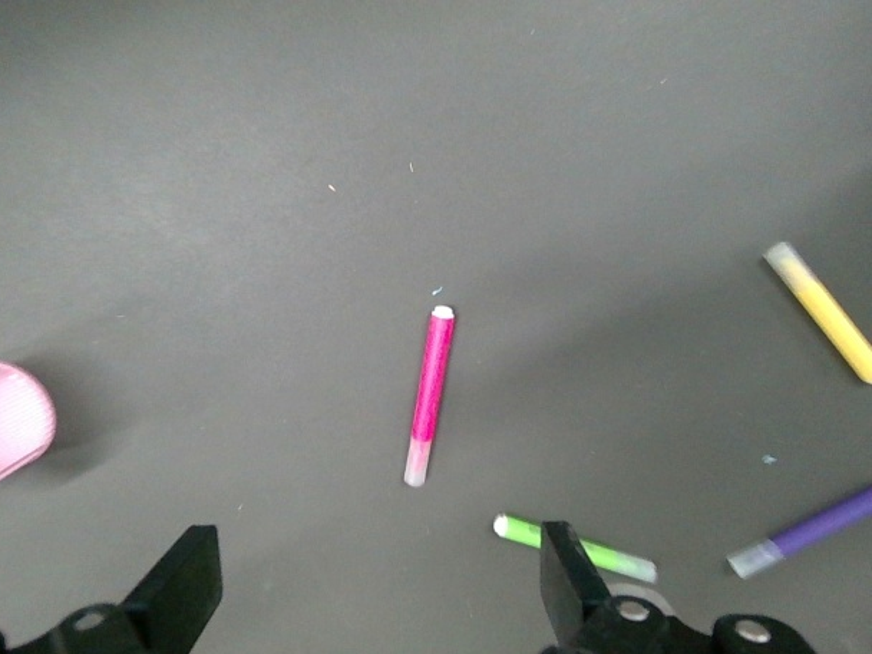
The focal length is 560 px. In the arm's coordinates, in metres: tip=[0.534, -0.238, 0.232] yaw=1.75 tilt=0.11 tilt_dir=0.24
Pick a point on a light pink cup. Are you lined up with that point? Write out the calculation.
Light pink cup: at (3, 409)
Where the gripper would land: (401, 370)
Offset right in the image ≈ -0.286 m
Offset up in the image ≈ -0.021 m
Image right, in the arm's axes = (cos(yaw), sin(yaw)) = (cos(1.75), sin(1.75)) = (-0.178, 0.984)
Image up, in the arm's axes = (-sin(yaw), cos(yaw)) = (-0.984, -0.178)
Move = offset right * image right + offset up * image up = -0.286 * (-0.178, 0.984) + (-0.021) * (-0.984, -0.178) = (0.072, -0.278) m
New position = tip + move = (0.534, -0.238) + (0.072, -0.278) = (0.606, -0.516) m
Length of the move = sqrt(0.072^2 + (-0.278)^2) = 0.287 m
Lined up (within 0.02 m)? 0.287 >= 0.02, so no
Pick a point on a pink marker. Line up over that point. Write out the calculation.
Pink marker: at (439, 333)
Where the gripper would land: (401, 370)
Offset right in the image ≈ 0.028 m
Offset up in the image ≈ 0.027 m
Image right, in the arm's axes = (cos(yaw), sin(yaw)) = (cos(1.75), sin(1.75)) = (-0.178, 0.984)
Image up, in the arm's axes = (-sin(yaw), cos(yaw)) = (-0.984, -0.178)
Move = offset right * image right + offset up * image up = 0.028 * (-0.178, 0.984) + 0.027 * (-0.984, -0.178) = (-0.032, 0.023) m
New position = tip + move = (0.534, -0.238) + (-0.032, 0.023) = (0.502, -0.215) m
Length of the move = sqrt((-0.032)^2 + 0.023^2) = 0.039 m
Already lined up (within 0.02 m)? 0.039 >= 0.02, so no
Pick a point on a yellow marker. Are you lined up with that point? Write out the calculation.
Yellow marker: at (841, 330)
Where the gripper would land: (401, 370)
Offset right in the image ≈ 0.316 m
Offset up in the image ≈ 0.024 m
Image right, in the arm's axes = (cos(yaw), sin(yaw)) = (cos(1.75), sin(1.75)) = (-0.178, 0.984)
Image up, in the arm's axes = (-sin(yaw), cos(yaw)) = (-0.984, -0.178)
Move = offset right * image right + offset up * image up = 0.316 * (-0.178, 0.984) + 0.024 * (-0.984, -0.178) = (-0.080, 0.307) m
New position = tip + move = (0.534, -0.238) + (-0.080, 0.307) = (0.454, 0.069) m
Length of the move = sqrt((-0.080)^2 + 0.307^2) = 0.317 m
Lined up (within 0.02 m)? 0.317 >= 0.02, so no
